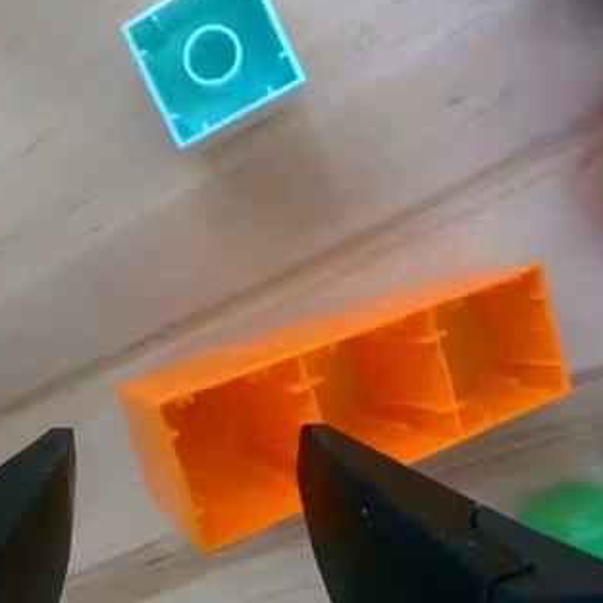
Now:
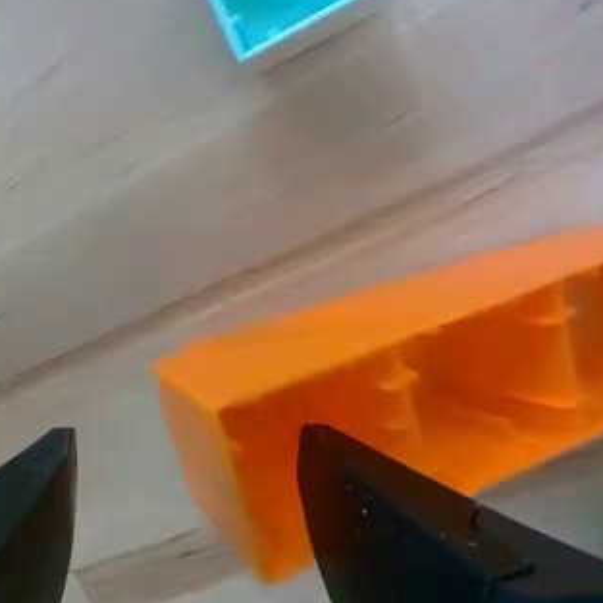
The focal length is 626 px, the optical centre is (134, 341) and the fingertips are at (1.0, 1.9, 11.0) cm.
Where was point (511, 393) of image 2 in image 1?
[402, 401]
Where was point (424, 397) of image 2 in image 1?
[329, 403]
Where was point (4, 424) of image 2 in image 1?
out of view
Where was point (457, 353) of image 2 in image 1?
[355, 368]
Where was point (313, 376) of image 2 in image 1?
[235, 379]
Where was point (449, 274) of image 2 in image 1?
[361, 313]
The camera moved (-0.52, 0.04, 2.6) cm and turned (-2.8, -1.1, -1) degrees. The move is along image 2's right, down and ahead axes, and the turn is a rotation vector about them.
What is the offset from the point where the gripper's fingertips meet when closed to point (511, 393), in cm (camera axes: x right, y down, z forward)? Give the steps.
In image 1: (402, 401)
Lens distortion: small
Corrected for the turn = (402, 401) rotated by (2.8, 1.1, 1) degrees = (414, 375)
Disparity in x = 414 − 511 = -97 px
Pixels from centre = 414 − 134 = 280 px
Depth = (focal length × move right − pixels from centre × move ahead) ÷ disparity = (626 × (-0.52) − 280 × 2.6) ÷ (-97) = (-325.52 − 728) ÷ (-97) = -1053.52 ÷ (-97) = 10.9 cm
Right of the camera = (x − centre x) × depth ÷ focal length = (511 − 134) × 10.9 ÷ 626 = 6.6 cm
Down from the camera = (y − centre y) × depth ÷ focal length = (393 − 341) × 10.9 ÷ 626 = 0.9 cm
Offset = (right, down, depth) − fingertips = (6.6, 0.9, 10.9) − (1.0, 1.9, 11.0) = (5.6, -1.0, -0.1) cm
If I closed now, would that point be between the fingertips? no
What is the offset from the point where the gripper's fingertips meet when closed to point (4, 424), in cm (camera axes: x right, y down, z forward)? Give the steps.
In image 1: out of view, so can't triangulate
Estimated depth ≈ 17.5 cm
Right of the camera = (x − centre x) × depth ÷ focal length = (4 − 134) × 17.5 ÷ 626 = -3.6 cm
Down from the camera = (y − centre y) × depth ÷ focal length = (424 − 341) × 17.5 ÷ 626 = 2.3 cm
Offset = (right, down, depth) − fingertips = (-3.6, 2.3, 17.5) − (1.0, 1.9, 11.0) = (-4.6, 0.4, 6.5) cm
If I closed now, would that point be between the fingertips? no
